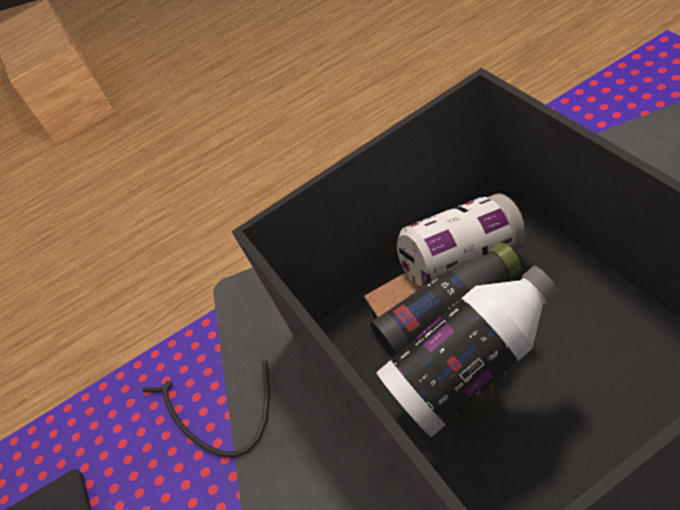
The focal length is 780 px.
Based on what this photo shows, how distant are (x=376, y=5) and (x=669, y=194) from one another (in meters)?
2.030

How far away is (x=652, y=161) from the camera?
86.1 cm

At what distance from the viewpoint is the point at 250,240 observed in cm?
74.3

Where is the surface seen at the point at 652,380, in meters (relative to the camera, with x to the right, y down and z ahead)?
(0.276, 0.111, 0.689)

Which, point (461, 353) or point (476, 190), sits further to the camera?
point (476, 190)

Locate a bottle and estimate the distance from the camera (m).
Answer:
[468, 348], 0.600 m

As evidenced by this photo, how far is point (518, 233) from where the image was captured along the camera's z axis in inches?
30.44

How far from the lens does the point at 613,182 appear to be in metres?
0.680

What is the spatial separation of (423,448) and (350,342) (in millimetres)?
150

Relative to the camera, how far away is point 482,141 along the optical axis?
83.0cm

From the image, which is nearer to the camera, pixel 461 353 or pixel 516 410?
pixel 461 353

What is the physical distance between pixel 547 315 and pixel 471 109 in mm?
222

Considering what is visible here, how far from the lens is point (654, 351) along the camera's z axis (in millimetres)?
707

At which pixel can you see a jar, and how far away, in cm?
(458,236), 74.4 cm

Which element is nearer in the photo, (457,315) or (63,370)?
(457,315)

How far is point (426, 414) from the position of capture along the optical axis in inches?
23.65

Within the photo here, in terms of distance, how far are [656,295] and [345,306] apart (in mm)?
317

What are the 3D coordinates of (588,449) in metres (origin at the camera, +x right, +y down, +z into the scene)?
(0.212, 0.165, 0.667)

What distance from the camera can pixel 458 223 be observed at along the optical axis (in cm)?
75.0
